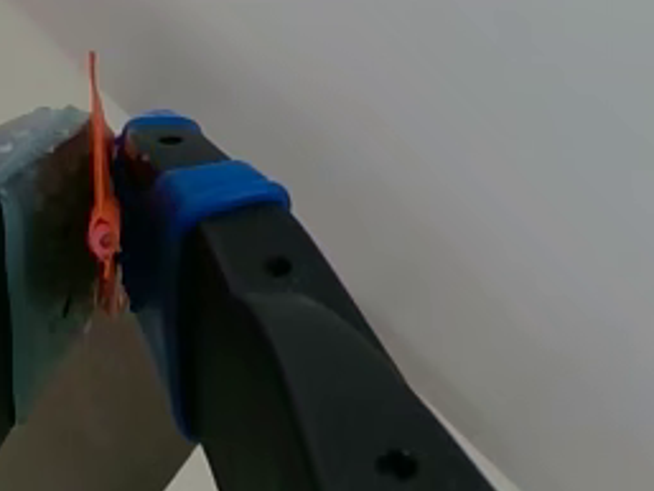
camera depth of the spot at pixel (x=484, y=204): 0.678 metres
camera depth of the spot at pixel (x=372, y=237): 0.736 metres
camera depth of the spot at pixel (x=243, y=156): 0.764 metres
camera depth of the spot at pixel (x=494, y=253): 0.691 metres
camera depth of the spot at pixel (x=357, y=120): 0.699 metres
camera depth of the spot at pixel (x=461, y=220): 0.692 metres
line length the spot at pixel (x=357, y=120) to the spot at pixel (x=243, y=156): 0.109 metres
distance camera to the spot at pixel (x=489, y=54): 0.630 metres
